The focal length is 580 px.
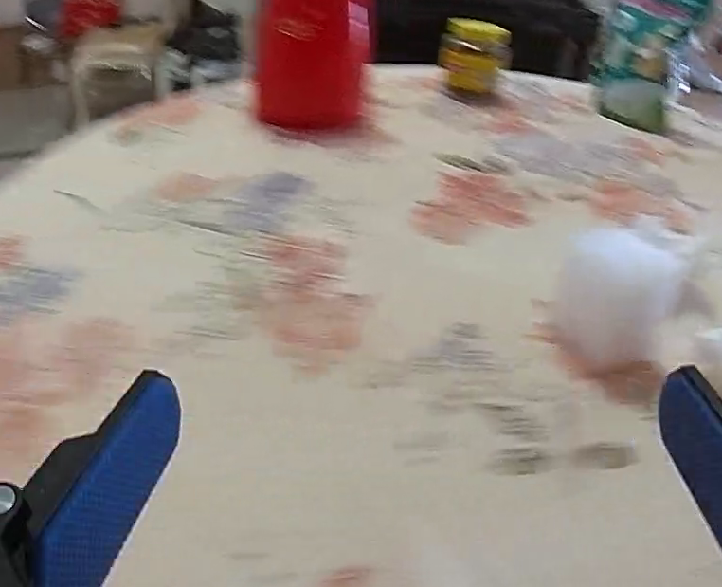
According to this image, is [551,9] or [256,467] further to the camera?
[551,9]

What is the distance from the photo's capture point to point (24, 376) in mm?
276

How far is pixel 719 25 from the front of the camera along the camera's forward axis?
2744mm

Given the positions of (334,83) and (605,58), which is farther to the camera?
(605,58)

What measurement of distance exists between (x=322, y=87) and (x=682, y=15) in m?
0.528

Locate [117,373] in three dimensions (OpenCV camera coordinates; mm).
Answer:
(-129, 45, 290)

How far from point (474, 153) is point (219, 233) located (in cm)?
31.4

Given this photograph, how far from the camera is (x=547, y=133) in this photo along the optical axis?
69.1 cm

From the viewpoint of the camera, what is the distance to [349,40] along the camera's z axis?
23.09 inches

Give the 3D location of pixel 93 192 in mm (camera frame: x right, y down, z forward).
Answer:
(-230, -79, 456)

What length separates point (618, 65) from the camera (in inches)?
29.41

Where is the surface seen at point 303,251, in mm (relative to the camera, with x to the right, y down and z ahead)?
(-40, -29, 410)

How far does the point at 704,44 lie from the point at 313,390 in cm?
357.4

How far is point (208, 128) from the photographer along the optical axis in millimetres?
598

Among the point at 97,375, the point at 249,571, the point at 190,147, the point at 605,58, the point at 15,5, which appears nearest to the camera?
the point at 249,571

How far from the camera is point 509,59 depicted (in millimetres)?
2430

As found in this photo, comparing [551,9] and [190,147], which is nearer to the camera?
[190,147]

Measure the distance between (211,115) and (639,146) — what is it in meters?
0.546

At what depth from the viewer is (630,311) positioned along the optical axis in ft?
0.990

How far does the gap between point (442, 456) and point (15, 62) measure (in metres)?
3.920

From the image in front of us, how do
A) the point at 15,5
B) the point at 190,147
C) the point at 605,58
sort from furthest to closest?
the point at 15,5 → the point at 605,58 → the point at 190,147

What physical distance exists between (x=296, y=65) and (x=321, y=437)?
43.9cm

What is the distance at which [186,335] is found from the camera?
32.4 cm
